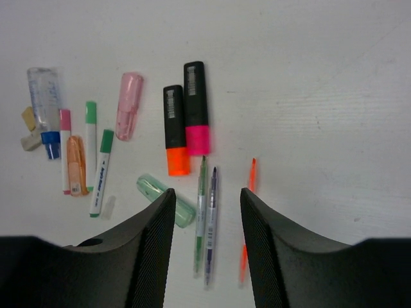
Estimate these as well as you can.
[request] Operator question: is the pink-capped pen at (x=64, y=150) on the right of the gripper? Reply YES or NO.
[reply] NO.
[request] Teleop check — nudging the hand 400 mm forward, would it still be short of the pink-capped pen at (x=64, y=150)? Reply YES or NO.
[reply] NO.
